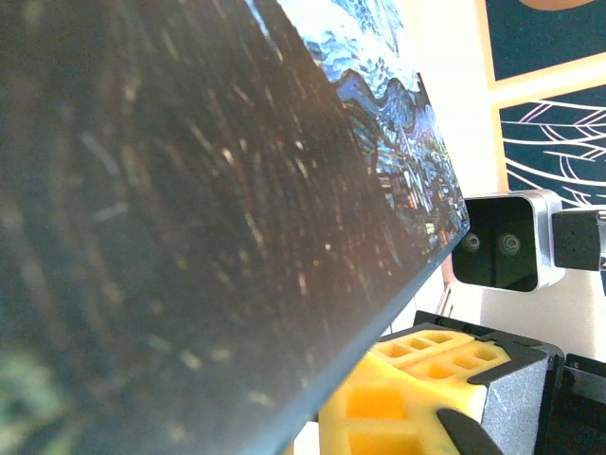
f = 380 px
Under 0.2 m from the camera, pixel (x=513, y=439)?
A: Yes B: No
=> A
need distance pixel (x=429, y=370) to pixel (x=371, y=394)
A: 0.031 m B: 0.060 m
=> B
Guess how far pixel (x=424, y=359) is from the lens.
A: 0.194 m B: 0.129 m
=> B
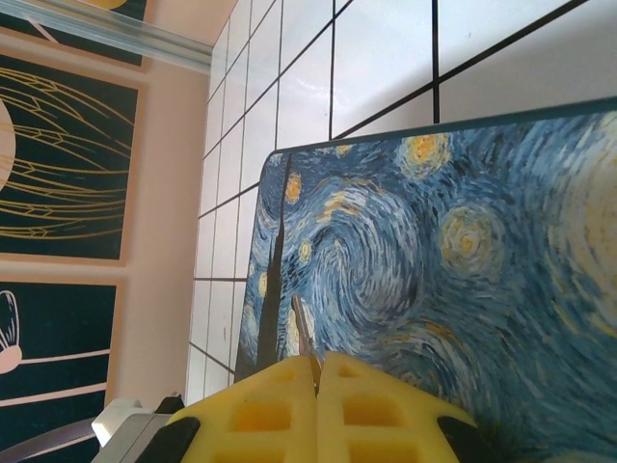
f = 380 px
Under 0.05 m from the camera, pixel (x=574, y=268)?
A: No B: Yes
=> A
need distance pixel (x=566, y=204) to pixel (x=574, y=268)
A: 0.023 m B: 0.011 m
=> B
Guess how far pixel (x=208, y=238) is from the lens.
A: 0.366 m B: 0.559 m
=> B
